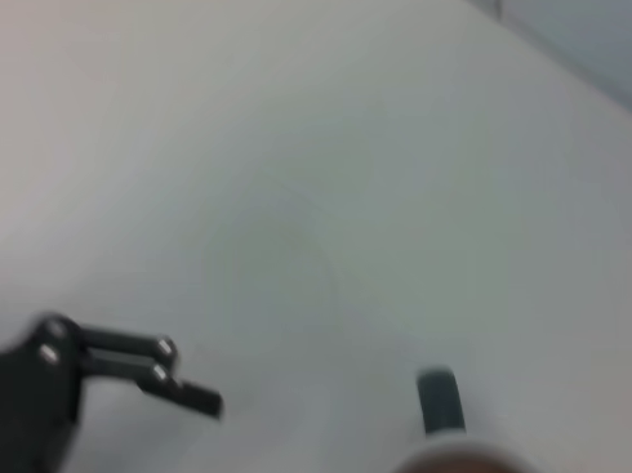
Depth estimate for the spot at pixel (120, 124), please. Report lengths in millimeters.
Roughly 509 millimeters.

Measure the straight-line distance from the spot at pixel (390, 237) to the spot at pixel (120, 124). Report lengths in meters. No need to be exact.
Roughly 0.20 meters.

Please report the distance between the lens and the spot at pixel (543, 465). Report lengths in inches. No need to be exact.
Roughly 14 inches.

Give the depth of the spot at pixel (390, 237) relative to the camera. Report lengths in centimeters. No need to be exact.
Roughly 44 centimeters.

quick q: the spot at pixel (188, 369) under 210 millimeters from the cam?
No.

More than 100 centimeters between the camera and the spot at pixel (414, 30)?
No.

